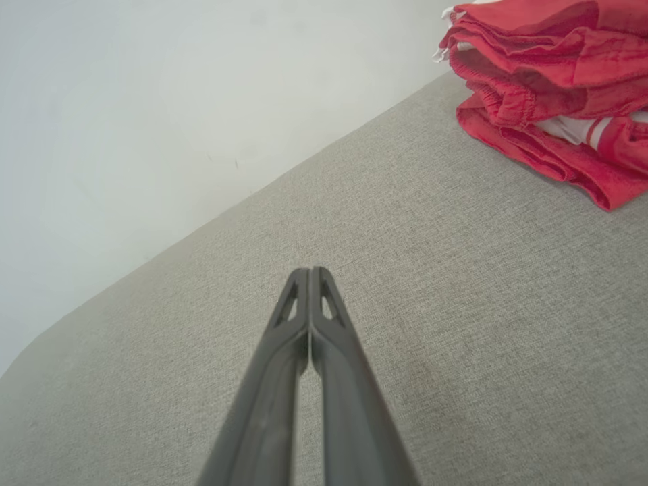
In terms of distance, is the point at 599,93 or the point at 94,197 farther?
the point at 94,197

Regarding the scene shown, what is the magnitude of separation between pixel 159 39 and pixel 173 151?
0.570 feet

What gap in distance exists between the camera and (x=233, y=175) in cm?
64.9

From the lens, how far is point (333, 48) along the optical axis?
1.822ft

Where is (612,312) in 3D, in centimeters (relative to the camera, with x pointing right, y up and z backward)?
(13.2, -3.2, -14.6)

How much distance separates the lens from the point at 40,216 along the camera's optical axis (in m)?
0.643

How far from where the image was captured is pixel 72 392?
12.85 inches

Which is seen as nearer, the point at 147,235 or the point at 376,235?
the point at 376,235

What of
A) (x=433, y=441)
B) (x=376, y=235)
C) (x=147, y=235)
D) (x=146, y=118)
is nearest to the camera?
(x=433, y=441)

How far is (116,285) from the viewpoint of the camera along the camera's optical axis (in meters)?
0.503

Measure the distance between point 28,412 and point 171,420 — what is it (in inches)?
10.58

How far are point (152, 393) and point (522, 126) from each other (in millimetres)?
343

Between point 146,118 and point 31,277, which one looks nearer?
point 146,118

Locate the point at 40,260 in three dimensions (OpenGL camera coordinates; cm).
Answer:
(-61.8, -3.8, -69.6)

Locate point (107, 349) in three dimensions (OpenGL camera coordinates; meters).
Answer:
(-0.239, -0.118, -0.349)

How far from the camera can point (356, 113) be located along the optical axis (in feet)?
2.018

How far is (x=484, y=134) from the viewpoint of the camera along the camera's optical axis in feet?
0.892

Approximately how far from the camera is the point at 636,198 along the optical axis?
0.574 ft

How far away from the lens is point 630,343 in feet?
0.442

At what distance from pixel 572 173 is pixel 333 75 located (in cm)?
47.2

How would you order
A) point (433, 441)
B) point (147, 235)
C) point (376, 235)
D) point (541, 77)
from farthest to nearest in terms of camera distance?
point (147, 235) > point (376, 235) > point (541, 77) > point (433, 441)

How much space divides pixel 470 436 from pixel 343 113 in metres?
0.570

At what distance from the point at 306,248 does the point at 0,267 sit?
2.648ft
